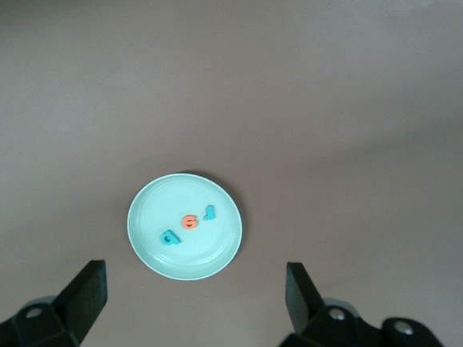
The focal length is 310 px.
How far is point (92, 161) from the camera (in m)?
0.538
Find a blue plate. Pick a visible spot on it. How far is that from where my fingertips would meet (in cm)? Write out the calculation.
Where the fingertips would meet: at (199, 269), depth ≈ 16.4 cm
Blue plate: at (181, 247), depth ≈ 56.0 cm
Forward = object depth − fingertip depth = 56.0 − 16.4 = 39.6 cm
Right of the fingertips ≈ -5.9 cm
Down from the fingertips ≈ 10.5 cm
Straight-line distance = √(forward² + right² + down²) = √(39.6² + (-5.9)² + 10.5²) = 41.4 cm
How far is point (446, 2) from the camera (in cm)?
45.0
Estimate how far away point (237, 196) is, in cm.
53.6
